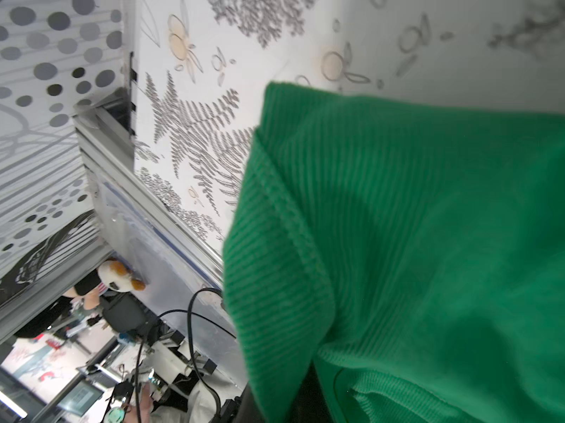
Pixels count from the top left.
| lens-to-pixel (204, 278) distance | 298 millimetres |
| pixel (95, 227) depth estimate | 397 millimetres |
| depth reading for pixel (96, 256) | 425 millimetres |
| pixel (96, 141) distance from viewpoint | 230 millimetres |
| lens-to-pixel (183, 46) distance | 120 millimetres |
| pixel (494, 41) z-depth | 67 millimetres |
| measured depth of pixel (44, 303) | 371 millimetres |
